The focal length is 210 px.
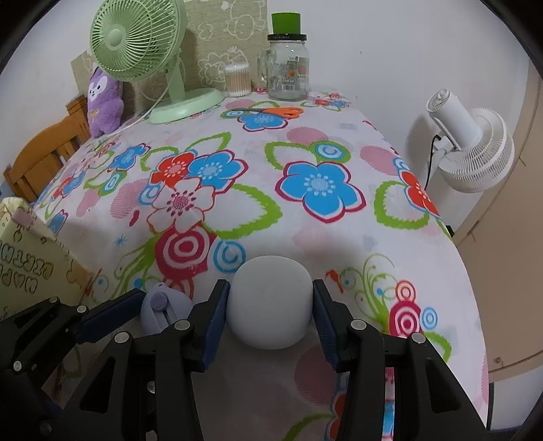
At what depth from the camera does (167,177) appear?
20.8cm

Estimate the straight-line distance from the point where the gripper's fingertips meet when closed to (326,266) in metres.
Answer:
0.04

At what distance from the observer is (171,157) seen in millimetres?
235

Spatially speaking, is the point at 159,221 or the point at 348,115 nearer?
the point at 159,221

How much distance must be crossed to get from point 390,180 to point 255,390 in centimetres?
21.8

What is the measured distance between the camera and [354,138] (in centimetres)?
24.1

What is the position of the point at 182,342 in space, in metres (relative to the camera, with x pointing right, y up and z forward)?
(-0.034, -0.042, 0.067)

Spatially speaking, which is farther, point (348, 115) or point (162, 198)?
point (348, 115)

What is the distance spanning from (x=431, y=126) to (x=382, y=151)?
514 millimetres

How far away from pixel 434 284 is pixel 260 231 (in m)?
0.14

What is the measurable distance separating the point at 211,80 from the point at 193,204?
1.423ft

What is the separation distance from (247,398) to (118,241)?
16.7cm

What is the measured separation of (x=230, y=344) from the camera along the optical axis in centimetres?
10.8

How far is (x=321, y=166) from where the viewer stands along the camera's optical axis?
0.20m

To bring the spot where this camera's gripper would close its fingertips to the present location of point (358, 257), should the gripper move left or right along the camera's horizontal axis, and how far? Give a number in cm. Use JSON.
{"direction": "right", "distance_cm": 6.2}

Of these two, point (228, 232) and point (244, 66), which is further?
point (244, 66)

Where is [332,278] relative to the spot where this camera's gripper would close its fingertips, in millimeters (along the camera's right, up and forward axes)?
(40, 7, 0)

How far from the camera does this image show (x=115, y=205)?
0.19 meters

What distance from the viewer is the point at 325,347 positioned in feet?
0.26

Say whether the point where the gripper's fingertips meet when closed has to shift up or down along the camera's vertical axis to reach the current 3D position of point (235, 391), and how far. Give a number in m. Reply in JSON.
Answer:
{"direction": "down", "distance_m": 0.052}

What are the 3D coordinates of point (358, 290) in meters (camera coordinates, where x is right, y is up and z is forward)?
(0.057, -0.037, 0.122)

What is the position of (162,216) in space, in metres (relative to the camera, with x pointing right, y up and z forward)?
(-0.097, 0.014, 0.171)

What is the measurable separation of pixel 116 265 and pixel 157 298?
2.58 inches

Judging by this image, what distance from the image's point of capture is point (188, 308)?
4.63 inches

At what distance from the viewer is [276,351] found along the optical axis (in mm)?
105

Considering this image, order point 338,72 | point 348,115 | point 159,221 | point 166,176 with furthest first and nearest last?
point 338,72, point 348,115, point 166,176, point 159,221

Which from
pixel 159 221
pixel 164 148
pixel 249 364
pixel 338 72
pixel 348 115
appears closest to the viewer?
pixel 249 364
